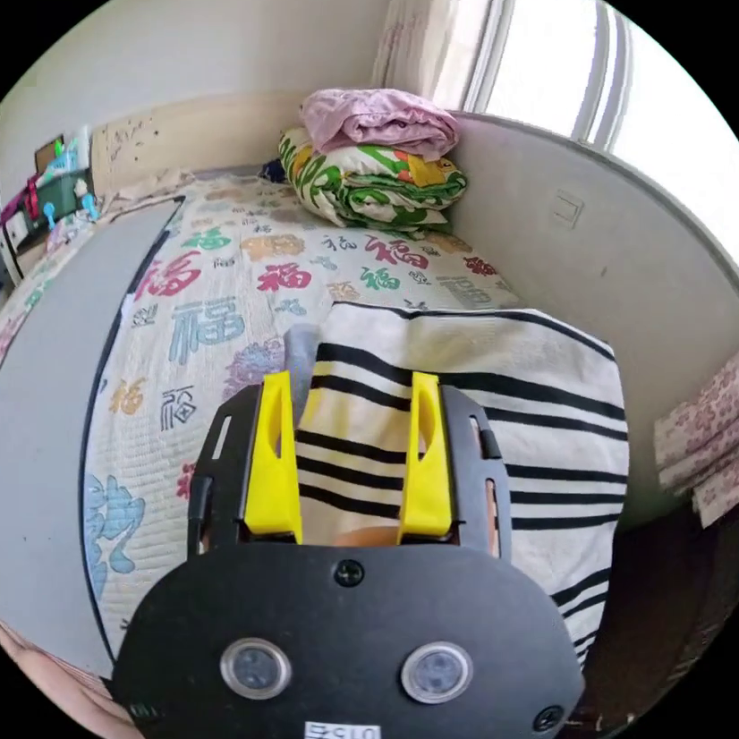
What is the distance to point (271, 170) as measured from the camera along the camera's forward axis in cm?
149.1

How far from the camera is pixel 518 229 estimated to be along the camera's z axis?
3.590 ft

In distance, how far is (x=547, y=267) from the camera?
3.305 feet

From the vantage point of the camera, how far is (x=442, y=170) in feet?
3.927

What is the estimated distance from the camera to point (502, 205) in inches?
44.28
